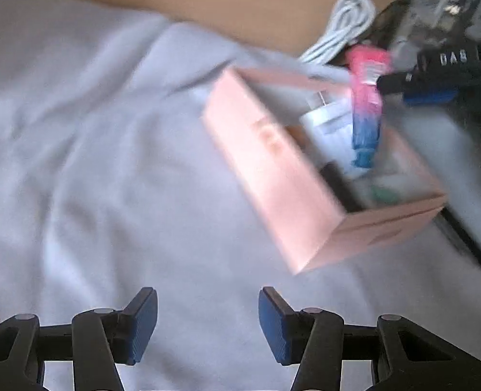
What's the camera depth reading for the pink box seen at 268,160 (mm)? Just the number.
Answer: 295
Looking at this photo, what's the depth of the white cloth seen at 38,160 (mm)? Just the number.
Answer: 258
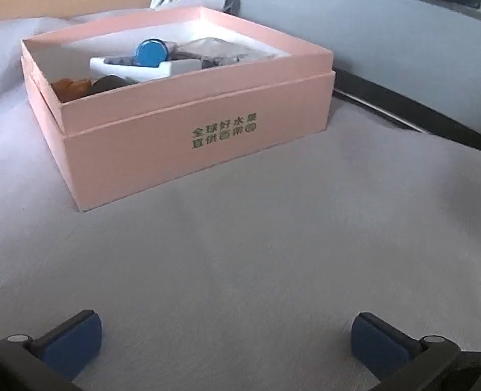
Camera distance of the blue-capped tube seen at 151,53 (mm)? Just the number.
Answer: 257
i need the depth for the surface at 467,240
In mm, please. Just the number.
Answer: 196
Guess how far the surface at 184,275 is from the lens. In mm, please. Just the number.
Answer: 173
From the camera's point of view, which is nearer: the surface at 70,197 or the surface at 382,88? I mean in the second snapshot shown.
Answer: surface at 70,197
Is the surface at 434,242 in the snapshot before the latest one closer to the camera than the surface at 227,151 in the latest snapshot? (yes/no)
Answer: no
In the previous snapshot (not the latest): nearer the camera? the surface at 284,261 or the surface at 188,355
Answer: surface at 188,355
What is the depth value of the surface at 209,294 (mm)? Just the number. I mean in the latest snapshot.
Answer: 165
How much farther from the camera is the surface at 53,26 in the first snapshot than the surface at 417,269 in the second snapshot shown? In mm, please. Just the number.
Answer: 74
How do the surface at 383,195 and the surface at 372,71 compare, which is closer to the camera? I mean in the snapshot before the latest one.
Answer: surface at 372,71
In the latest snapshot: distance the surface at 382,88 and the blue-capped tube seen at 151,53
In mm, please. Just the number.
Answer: 188
